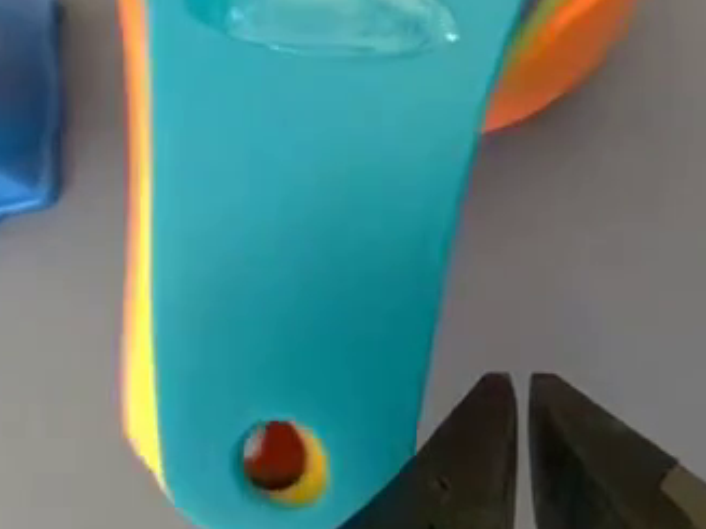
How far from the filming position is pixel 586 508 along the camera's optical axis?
0.224ft

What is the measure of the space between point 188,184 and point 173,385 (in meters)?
0.03

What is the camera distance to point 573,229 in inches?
5.19

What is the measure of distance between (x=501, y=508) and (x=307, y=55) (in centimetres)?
5.1

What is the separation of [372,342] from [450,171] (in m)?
0.02

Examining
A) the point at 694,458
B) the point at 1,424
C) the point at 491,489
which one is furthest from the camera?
the point at 1,424

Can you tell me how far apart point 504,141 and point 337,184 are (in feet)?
0.22

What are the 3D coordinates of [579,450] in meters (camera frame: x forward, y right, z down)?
(0.074, 0.025, 0.020)

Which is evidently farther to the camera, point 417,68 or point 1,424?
point 1,424

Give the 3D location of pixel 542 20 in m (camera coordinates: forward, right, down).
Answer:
(0.086, 0.024, -0.031)

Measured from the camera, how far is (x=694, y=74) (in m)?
0.13

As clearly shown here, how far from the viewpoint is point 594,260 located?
0.13m

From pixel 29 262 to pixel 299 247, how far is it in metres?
0.09

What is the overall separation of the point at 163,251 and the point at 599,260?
0.08 meters

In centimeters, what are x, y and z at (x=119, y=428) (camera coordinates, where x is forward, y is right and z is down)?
(14.4, -4.5, 3.2)

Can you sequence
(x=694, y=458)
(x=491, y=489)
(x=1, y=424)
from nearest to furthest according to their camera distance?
1. (x=491, y=489)
2. (x=694, y=458)
3. (x=1, y=424)

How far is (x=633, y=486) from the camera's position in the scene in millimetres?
65

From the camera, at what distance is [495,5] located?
7.6 centimetres

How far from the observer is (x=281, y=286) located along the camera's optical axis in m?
0.08

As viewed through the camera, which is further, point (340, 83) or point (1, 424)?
point (1, 424)

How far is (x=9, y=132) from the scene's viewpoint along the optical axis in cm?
14.9

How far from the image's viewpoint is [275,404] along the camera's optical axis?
88 millimetres

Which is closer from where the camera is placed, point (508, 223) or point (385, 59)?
point (385, 59)
